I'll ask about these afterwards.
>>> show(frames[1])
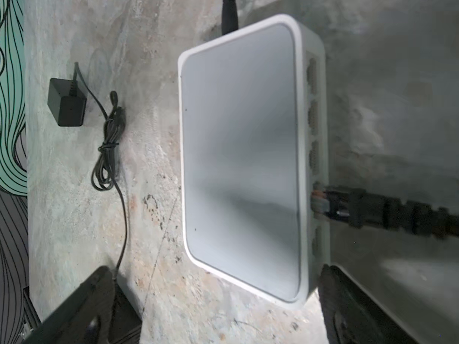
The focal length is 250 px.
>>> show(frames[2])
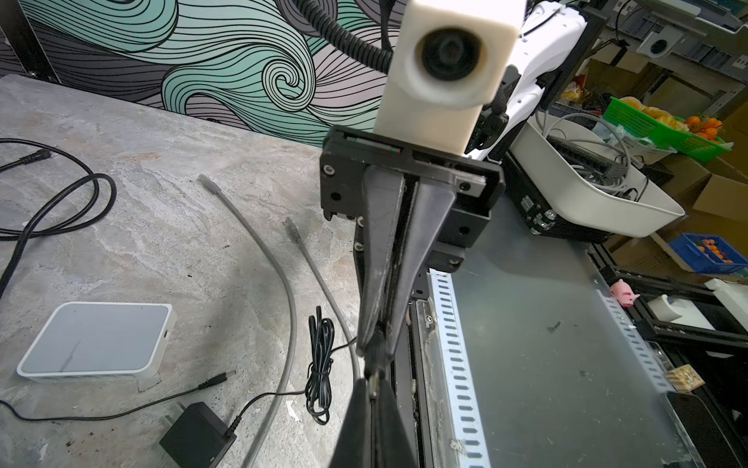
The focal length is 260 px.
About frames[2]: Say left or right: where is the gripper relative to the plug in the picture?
right
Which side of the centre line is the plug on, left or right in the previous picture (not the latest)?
right
